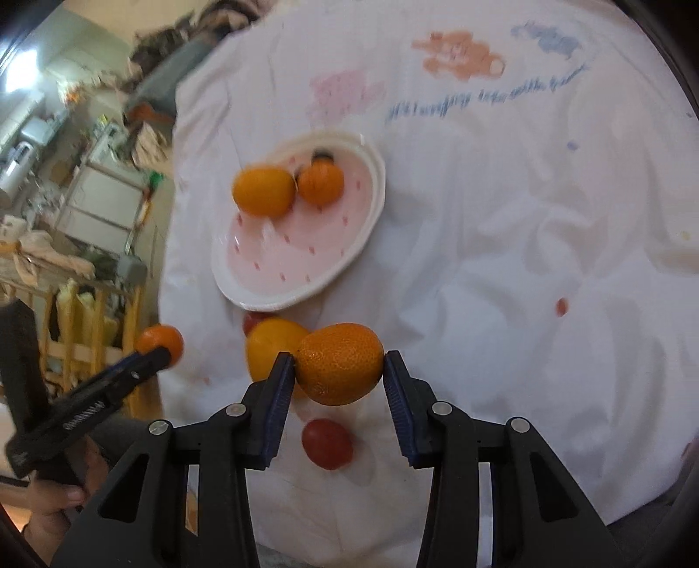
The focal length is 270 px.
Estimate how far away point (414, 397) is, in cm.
8.8
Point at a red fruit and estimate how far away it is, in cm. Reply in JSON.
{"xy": [326, 440], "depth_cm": 15.8}
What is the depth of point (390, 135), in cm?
22.2
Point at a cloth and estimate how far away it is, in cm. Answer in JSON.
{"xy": [527, 267], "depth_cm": 14.6}
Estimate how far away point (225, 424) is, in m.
0.07
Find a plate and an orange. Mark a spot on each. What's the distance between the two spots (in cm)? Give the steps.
Plate: pixel (268, 265), depth ≈ 26.3 cm
Orange: pixel (338, 359), depth ≈ 11.6 cm
Gap in the image plane ≈ 9.0 cm
Depth gap = 26.3 − 11.6 = 14.7 cm
Total distance = √(gap in the image plane² + depth gap²) = √(9.0² + 14.7²) = 17.2 cm
